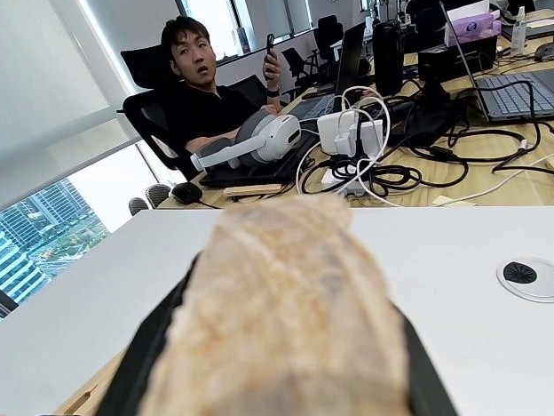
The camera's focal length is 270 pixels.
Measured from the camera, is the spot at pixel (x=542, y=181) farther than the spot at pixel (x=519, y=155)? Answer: No
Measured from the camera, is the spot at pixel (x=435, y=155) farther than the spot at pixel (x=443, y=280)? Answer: Yes
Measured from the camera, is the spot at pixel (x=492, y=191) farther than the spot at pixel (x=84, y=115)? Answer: No
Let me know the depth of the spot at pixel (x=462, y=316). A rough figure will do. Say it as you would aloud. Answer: Twenty-four centimetres
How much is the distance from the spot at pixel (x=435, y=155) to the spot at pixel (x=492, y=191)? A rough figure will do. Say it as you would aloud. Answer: Fourteen centimetres
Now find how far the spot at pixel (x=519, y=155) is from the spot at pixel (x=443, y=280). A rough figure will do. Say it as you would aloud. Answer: Thirty-two centimetres
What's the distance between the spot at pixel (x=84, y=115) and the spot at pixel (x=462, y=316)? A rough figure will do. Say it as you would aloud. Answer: One hundred eighty centimetres
